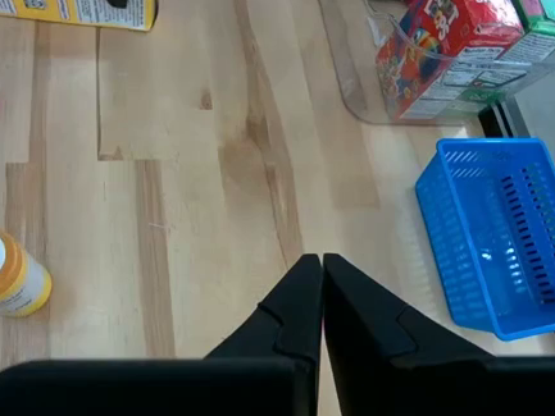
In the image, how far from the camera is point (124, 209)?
29.7cm

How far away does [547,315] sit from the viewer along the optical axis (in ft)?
1.058

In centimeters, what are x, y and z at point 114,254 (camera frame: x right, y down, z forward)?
(-10.9, 3.1, 28.4)

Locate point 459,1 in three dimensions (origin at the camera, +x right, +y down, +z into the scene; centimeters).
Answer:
(12.8, -14.5, 28.8)

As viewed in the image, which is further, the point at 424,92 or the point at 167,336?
the point at 424,92

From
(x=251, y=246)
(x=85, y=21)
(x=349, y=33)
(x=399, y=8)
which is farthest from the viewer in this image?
(x=399, y=8)

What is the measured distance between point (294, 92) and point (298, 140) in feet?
0.159

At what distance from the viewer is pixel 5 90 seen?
305mm

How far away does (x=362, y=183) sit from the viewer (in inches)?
14.05

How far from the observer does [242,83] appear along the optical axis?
0.362m

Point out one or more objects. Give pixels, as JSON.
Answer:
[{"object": "clear bin", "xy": [396, 99]}]

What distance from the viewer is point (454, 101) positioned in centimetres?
34.5

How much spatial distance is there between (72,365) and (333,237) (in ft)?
0.991

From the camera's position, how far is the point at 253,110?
1.163 ft

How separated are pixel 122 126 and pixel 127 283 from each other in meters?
0.120

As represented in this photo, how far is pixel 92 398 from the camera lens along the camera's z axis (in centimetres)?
3.6

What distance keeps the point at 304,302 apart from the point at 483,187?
365mm

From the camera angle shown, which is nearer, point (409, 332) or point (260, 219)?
point (409, 332)
